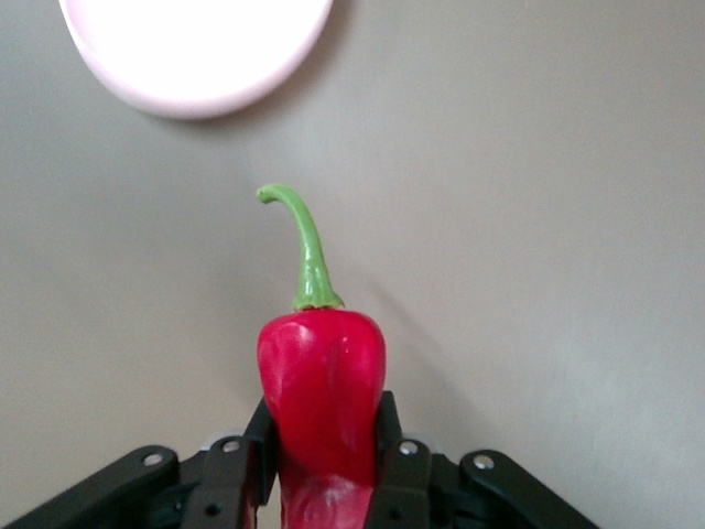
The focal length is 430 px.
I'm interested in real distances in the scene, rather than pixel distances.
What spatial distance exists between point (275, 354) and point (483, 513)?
7.1 cm

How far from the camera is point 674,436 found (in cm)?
26.0

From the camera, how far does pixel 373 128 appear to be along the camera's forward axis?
0.283m

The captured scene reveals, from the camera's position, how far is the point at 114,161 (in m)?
0.309

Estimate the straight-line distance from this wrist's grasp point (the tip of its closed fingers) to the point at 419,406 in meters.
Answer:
0.131

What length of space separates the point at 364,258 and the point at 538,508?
0.204 metres

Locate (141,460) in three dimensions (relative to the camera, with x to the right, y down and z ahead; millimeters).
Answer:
(-54, 48, 107)

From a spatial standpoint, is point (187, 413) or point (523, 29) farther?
point (187, 413)

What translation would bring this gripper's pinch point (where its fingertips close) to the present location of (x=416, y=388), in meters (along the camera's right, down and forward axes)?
(0.050, 0.016, 0.117)

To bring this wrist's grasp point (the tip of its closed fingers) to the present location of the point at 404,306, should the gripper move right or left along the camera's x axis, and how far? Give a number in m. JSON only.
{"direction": "right", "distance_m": 0.042}

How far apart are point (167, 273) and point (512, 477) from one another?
269mm

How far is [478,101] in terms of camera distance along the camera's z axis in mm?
274

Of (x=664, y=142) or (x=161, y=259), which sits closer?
(x=664, y=142)

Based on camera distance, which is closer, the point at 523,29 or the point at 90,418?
the point at 523,29

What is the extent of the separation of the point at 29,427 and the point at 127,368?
3.68 inches

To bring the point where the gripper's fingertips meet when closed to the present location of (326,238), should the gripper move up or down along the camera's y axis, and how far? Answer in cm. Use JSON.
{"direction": "up", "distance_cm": 8.3}

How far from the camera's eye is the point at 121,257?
308mm

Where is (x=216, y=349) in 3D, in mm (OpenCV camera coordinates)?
(-98, 57, 299)

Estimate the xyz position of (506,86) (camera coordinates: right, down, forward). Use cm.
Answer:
(9.6, -11.7, 27.1)

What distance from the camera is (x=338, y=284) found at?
0.287 meters

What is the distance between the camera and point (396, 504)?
0.088 meters

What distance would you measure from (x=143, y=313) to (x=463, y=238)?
0.756 feet

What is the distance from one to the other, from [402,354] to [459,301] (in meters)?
0.051

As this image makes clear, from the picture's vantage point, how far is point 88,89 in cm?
31.1

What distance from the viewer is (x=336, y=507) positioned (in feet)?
0.415
